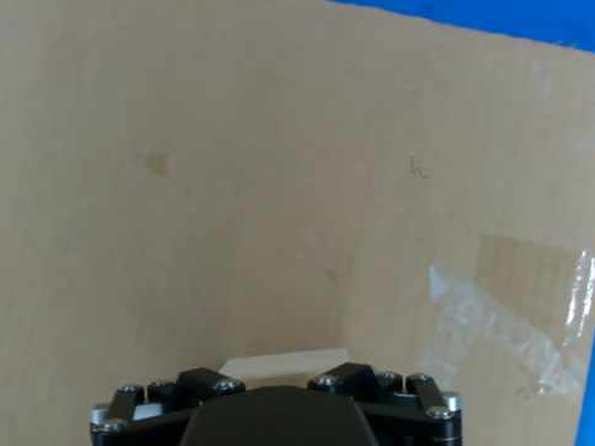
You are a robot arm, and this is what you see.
How far away does the spot at (30, 200) sit from the point where this was shot in cm? Roughly is fine. Format: JSON Answer: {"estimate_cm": 30}
Taking depth into account, what's the distance between the spot at (507, 102) and the spot at (492, 289) in cm? Roughly is fine. Format: JSON Answer: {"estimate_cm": 10}
Distance of the spot at (187, 223) relative to the spot at (30, 200) in cm? Roughly is fine. Format: JSON Answer: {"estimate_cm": 9}
